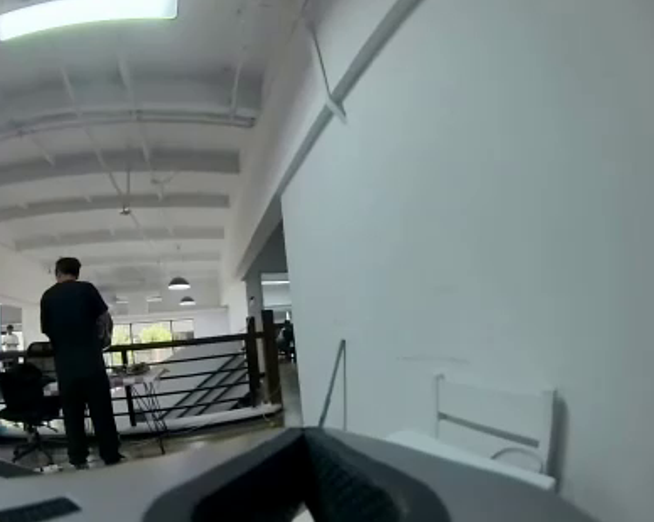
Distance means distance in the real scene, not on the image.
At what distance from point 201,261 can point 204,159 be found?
100.33 inches

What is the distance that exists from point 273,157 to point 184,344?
1.999 metres

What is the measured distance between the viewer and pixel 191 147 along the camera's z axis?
316.1 centimetres

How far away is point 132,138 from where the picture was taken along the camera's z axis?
2.623 metres

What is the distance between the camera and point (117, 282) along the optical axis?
451.4 cm

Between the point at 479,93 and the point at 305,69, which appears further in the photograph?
the point at 305,69

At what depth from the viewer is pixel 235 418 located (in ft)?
7.386

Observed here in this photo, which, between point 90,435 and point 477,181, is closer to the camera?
point 477,181

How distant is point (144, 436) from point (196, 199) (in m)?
3.804

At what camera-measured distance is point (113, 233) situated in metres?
4.347

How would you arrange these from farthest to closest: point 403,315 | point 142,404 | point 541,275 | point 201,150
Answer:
point 201,150 → point 142,404 → point 403,315 → point 541,275

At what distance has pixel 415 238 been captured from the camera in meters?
0.795

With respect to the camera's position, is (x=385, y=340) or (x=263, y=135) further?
(x=263, y=135)

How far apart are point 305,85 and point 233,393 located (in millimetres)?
3037

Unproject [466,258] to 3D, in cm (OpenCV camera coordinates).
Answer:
(36.3, -1.3, 63.2)

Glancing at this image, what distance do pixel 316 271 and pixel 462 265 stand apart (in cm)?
91.8

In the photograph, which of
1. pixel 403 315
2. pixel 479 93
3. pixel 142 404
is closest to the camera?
pixel 479 93

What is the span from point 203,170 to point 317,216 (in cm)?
278.2

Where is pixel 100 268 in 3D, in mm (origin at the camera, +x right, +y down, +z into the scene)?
(-4918, 13, 4390)

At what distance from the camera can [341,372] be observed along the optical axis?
1172mm

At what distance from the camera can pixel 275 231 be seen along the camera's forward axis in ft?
9.846

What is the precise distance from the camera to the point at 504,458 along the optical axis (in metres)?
0.412

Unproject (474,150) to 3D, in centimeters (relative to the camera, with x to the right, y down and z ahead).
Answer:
(38.2, -29.3, 60.7)
